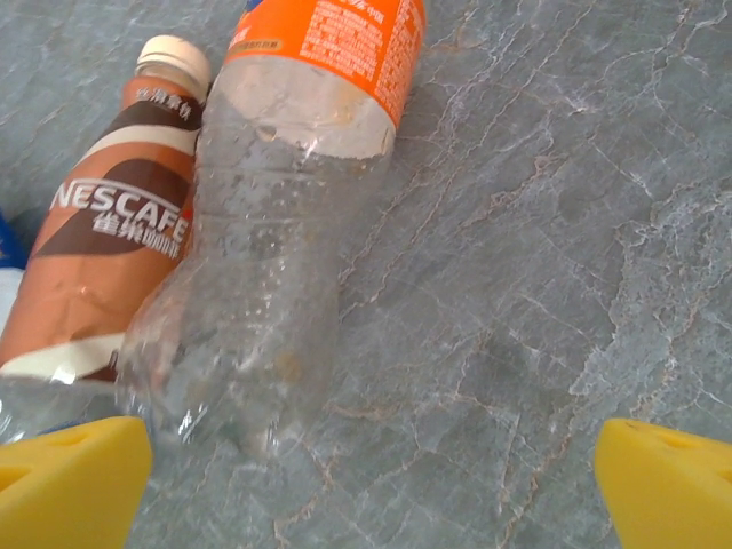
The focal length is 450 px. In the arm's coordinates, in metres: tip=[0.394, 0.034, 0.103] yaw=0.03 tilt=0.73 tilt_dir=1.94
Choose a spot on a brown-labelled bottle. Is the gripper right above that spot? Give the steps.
Brown-labelled bottle: at (104, 276)
Spot straight below the gripper: (435, 408)
Gap right in the image ≈ -0.107 m
Gap up in the image ≈ 0.047 m
Image right, in the arm's axes = (cos(yaw), sin(yaw)) = (cos(0.03), sin(0.03)) = (1.000, 0.030)
Image up, in the arm's axes = (-sin(yaw), cos(yaw)) = (-0.030, 1.000)
Move = gap right · image right + gap up · image up = -0.107 · (1.000, 0.030) + 0.047 · (-0.030, 1.000) = (-0.108, 0.044) m
New position = tip + move = (0.394, 0.034) + (-0.108, 0.044) = (0.286, 0.078) m
Length of the move = √((-0.108)² + 0.044²) = 0.117 m
Lined up (within 0.02 m)? 0.117 ≥ 0.02, so no
